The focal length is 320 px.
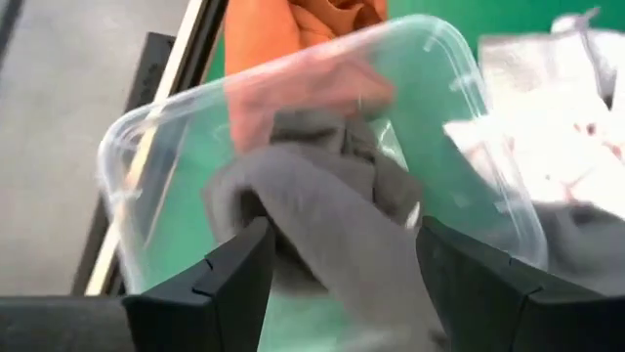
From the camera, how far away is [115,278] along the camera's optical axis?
1.184ft

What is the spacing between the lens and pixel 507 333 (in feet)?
0.20

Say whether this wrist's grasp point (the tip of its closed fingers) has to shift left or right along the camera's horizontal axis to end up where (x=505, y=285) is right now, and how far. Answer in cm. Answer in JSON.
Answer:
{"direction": "right", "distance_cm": 2.8}

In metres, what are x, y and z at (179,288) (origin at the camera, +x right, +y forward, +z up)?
(-0.026, 0.060, -0.021)

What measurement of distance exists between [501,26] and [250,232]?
15.76 inches

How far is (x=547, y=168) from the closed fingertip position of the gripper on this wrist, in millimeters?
315

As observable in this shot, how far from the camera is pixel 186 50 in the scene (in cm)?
37.2

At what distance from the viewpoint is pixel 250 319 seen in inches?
3.08

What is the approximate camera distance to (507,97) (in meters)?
0.33

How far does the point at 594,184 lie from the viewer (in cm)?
30.8

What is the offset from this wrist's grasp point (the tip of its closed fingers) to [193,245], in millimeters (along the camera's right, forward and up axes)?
(-147, 246, -56)

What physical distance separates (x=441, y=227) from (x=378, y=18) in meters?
0.34

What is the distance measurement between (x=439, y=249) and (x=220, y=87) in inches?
7.97

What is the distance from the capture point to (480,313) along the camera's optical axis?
7.1 cm

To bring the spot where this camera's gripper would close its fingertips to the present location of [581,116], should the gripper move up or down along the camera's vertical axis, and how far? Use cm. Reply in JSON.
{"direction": "up", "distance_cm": 8.5}

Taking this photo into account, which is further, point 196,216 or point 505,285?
point 196,216

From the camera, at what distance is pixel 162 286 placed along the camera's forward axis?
61 mm

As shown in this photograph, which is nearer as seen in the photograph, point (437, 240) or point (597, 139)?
point (437, 240)

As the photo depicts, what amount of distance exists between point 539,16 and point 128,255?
471 mm

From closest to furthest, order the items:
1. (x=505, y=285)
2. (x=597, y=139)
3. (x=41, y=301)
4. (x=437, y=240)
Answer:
(x=41, y=301) < (x=505, y=285) < (x=437, y=240) < (x=597, y=139)

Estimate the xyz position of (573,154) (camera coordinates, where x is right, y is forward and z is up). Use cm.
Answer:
(25.7, 31.1, 2.4)

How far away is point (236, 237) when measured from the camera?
0.289 ft

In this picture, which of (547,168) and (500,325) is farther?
(547,168)

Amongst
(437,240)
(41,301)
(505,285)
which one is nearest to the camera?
(41,301)

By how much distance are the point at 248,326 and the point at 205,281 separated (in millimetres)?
21

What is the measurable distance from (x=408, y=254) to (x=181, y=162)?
283 mm

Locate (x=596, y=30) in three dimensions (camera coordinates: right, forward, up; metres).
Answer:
(0.300, 0.334, 0.158)
